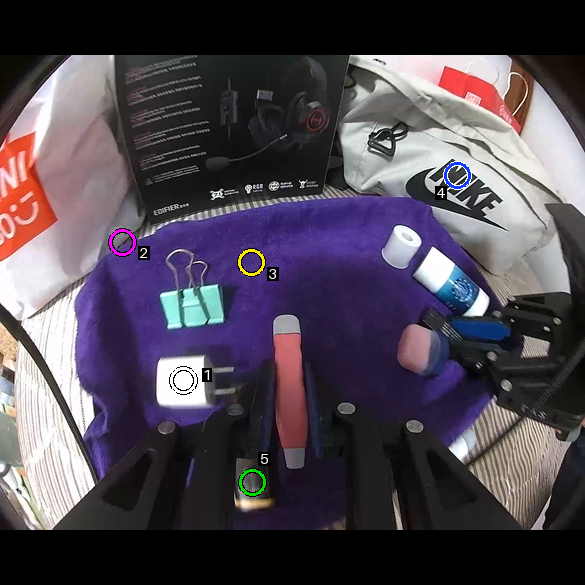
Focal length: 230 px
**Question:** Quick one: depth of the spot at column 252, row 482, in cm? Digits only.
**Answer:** 9.2

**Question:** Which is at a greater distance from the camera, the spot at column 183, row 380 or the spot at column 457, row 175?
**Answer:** spot at column 457, row 175

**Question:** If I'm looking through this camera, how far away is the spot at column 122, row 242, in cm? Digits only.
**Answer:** 17.7

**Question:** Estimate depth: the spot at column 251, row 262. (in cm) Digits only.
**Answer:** 17.6

